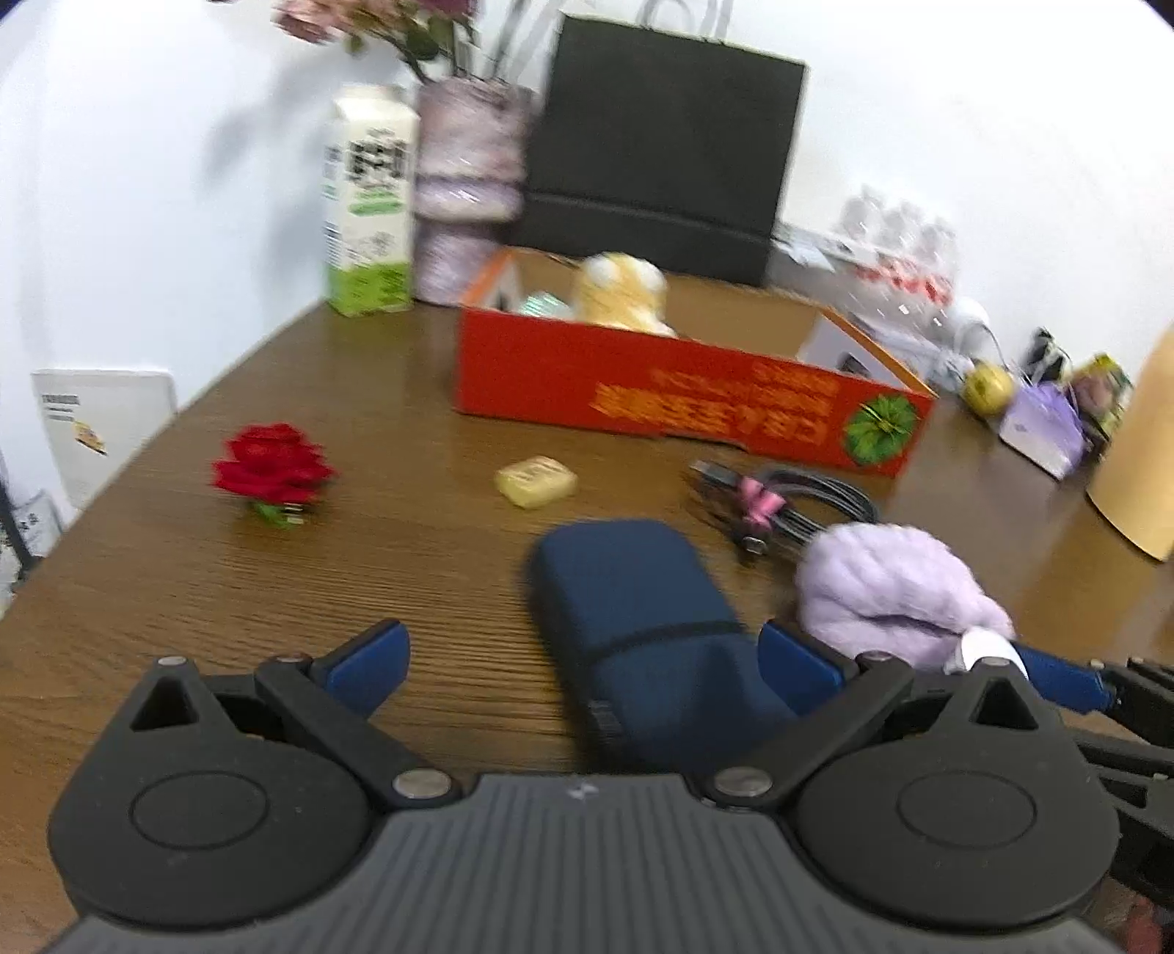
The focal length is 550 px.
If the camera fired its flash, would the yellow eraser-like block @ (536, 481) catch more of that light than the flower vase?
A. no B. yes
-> B
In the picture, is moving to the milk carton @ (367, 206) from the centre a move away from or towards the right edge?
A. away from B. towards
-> A
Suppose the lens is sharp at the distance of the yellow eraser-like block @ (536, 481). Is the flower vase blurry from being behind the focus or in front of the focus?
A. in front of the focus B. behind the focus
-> B
